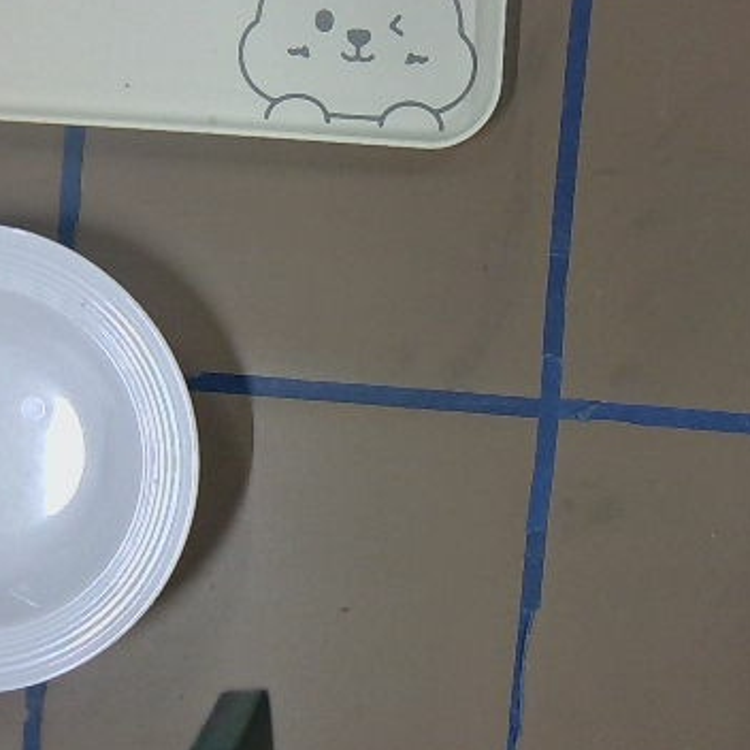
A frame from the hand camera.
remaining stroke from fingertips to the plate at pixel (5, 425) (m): 0.327
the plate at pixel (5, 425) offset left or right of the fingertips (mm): left 254
